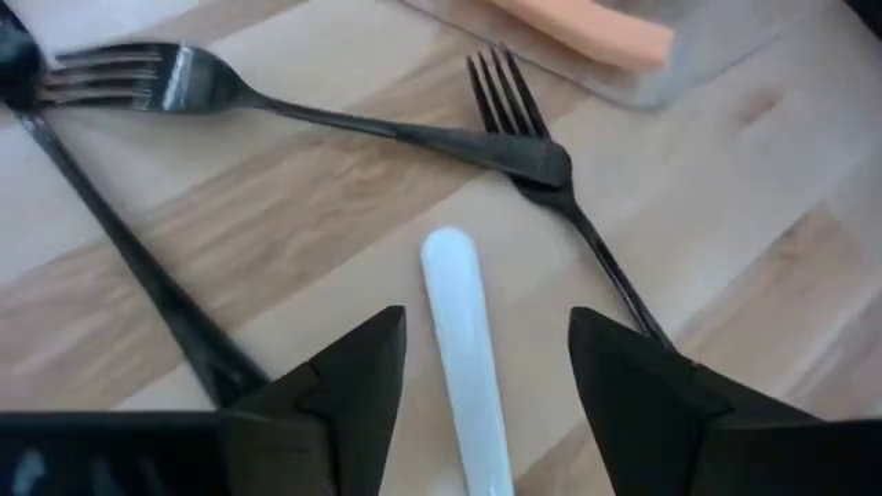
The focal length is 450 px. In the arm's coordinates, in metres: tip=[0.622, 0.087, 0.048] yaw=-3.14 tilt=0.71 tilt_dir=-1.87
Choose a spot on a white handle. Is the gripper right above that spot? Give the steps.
White handle: pixel (463, 350)
Where the gripper would land: (451, 341)
Offset right in the image ≈ 0.004 m
Offset up in the image ≈ -0.003 m
Image right, in the arm's axes = (cos(yaw), sin(yaw)) = (cos(-3.14), sin(-3.14)) = (-1.000, -0.002)
Image up, in the arm's axes = (-sin(yaw), cos(yaw)) = (0.002, -1.000)
Move = offset right * image right + offset up * image up = 0.004 * (-1.000, -0.002) + (-0.003) * (0.002, -1.000) = (-0.004, 0.003) m
New position = tip + move = (0.622, 0.087) + (-0.004, 0.003) = (0.618, 0.090) m
Distance to move = sqrt((-0.004)^2 + 0.003^2) = 0.005 m
Lined up (within 0.02 m)? 0.005 < 0.02, so yes
